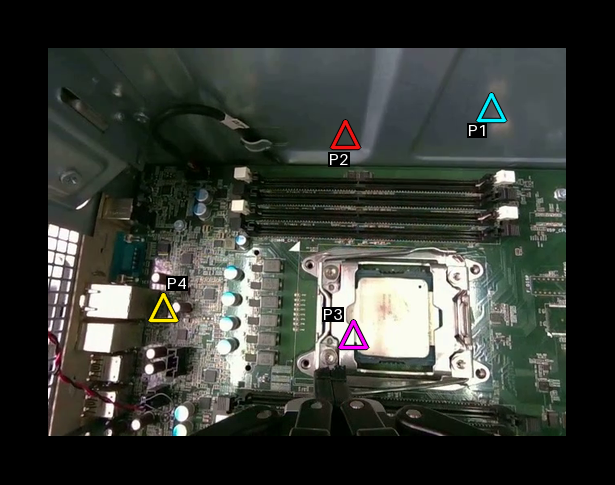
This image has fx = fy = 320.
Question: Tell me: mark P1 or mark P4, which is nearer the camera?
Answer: mark P1

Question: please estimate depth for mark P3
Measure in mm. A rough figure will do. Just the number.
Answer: 173

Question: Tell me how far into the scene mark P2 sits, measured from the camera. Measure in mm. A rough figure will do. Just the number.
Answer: 174

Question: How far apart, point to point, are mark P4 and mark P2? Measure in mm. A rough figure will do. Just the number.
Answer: 145

